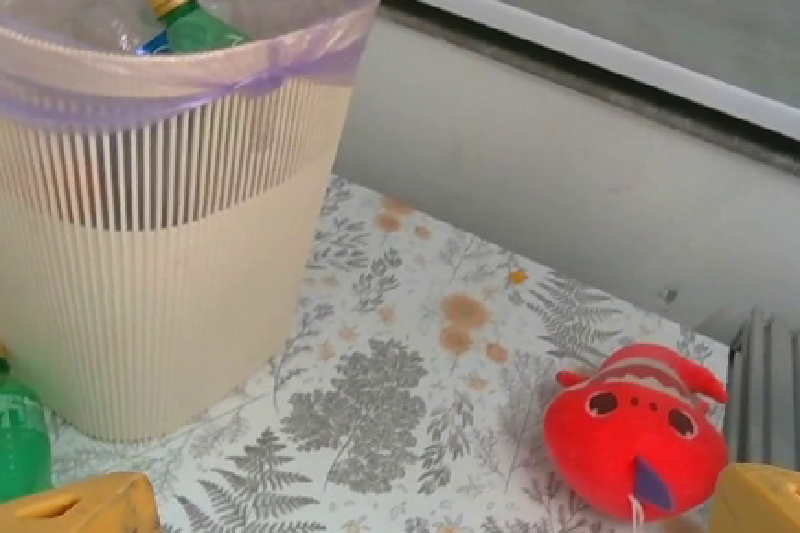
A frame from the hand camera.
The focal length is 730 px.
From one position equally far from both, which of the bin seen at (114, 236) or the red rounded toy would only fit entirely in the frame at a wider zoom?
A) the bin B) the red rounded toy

A)

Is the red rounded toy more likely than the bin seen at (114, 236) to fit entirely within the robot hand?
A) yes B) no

A)

